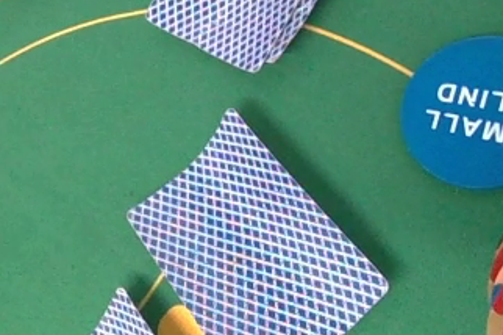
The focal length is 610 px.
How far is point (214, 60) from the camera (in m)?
0.243
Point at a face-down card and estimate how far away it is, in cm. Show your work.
Pixel: (253, 268)
Endpoints: (190, 309), (311, 199)
Span in pixels = sqrt((311 - 190)**2 + (309 - 199)**2) = 164 px
Actual span ~ 5.7 cm
Distance = focal length * actual span / span in pixels = 610 * 5.7 / 164 = 21.2 cm
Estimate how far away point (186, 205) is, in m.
0.229
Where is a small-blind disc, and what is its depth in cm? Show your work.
Pixel: (483, 113)
Endpoints: (485, 36), (485, 188)
Span in pixels = 188 - 36 = 152 px
Actual span ~ 4.9 cm
Distance = focal length * actual span / span in pixels = 610 * 4.9 / 152 = 19.7 cm
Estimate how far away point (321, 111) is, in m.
0.217
